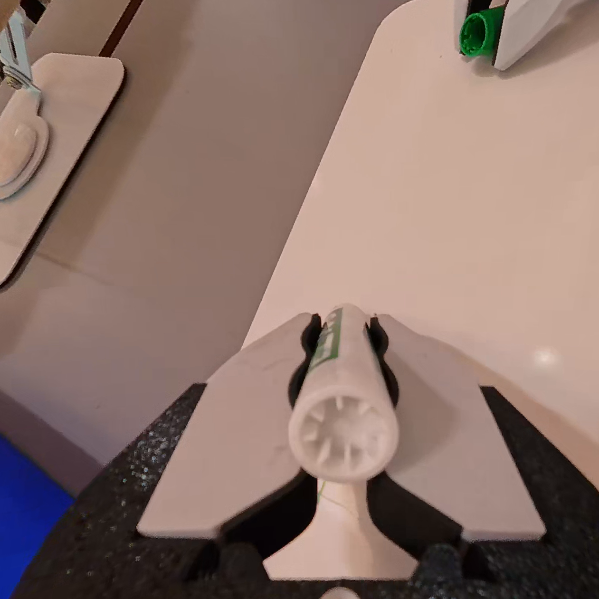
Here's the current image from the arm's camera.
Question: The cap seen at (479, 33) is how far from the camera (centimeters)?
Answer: Close to 18.9cm.

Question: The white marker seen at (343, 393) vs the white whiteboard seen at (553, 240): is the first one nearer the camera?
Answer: Yes

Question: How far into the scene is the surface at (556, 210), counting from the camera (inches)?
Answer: I'd estimate 6.2in.

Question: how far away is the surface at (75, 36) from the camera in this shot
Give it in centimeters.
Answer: Estimated at 45.1cm.

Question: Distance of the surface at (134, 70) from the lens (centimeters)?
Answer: It's about 37.3cm away.

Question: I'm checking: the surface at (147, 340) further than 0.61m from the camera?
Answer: No

